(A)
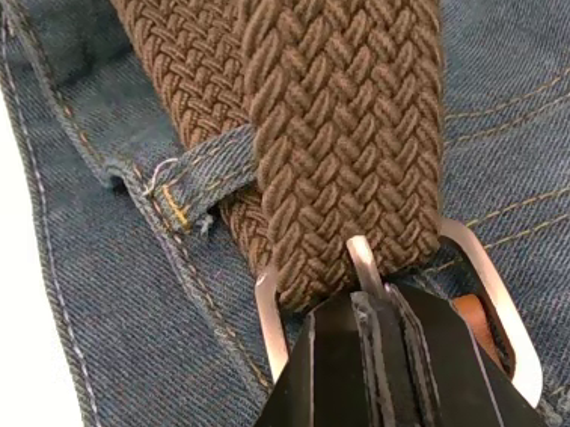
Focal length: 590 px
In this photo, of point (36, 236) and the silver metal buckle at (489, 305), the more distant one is point (36, 236).
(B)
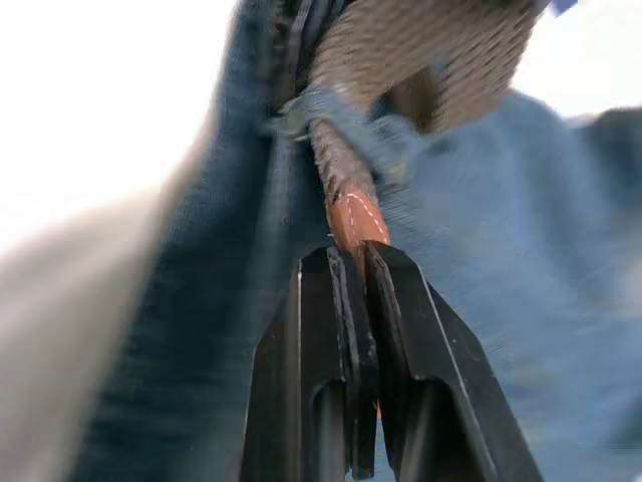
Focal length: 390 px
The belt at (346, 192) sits 10 cm from the camera.
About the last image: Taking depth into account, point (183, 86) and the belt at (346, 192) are 11 cm apart.
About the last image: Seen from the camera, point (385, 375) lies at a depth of 6 cm.
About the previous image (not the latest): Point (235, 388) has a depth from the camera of 10 cm.
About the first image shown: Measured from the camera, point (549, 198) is 11 cm away.
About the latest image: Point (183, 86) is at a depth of 17 cm.
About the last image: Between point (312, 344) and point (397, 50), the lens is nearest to point (312, 344).
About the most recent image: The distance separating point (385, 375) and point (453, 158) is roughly 17 cm.
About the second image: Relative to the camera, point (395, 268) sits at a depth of 7 cm.
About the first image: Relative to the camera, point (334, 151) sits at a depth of 9 cm.
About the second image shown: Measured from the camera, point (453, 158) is 21 cm away.
